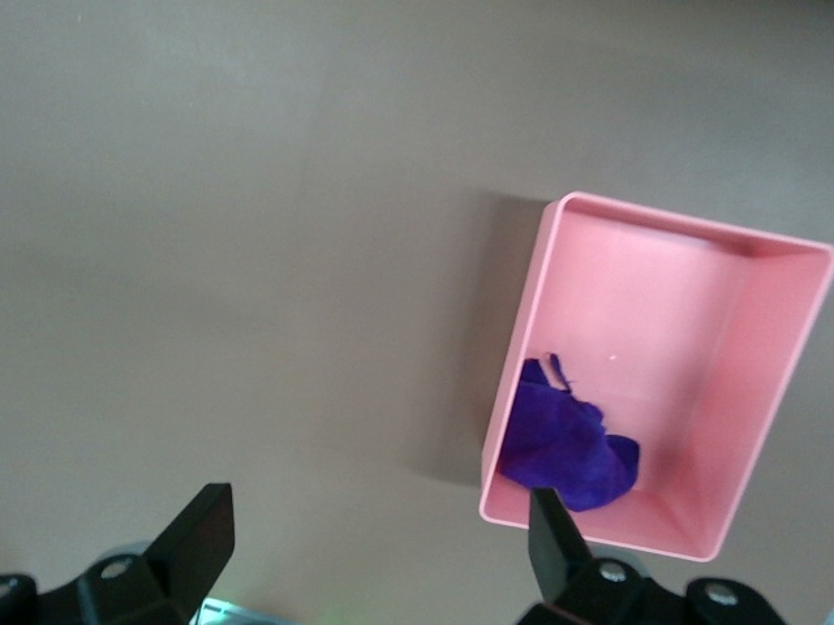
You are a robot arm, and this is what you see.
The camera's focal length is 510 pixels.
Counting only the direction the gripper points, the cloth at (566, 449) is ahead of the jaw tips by 351 mm.
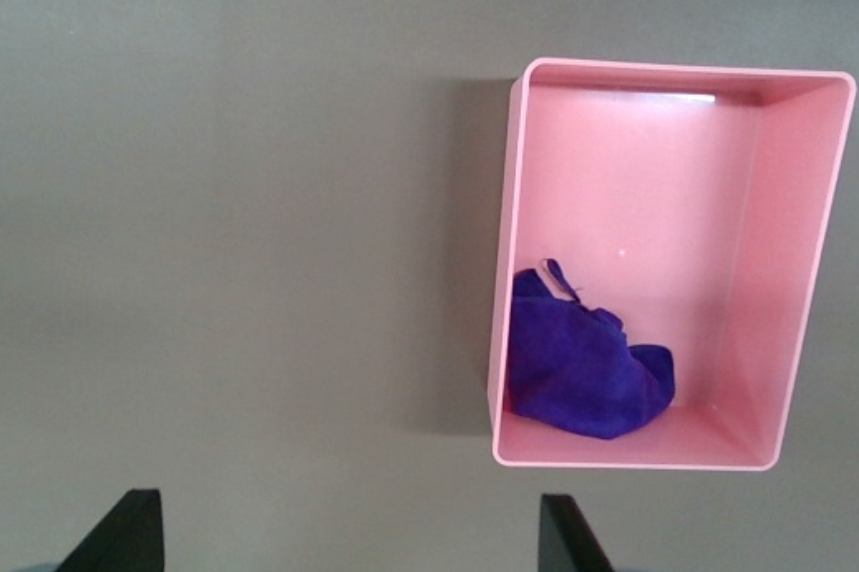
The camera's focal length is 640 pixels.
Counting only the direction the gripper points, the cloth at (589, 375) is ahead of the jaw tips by 391 mm.
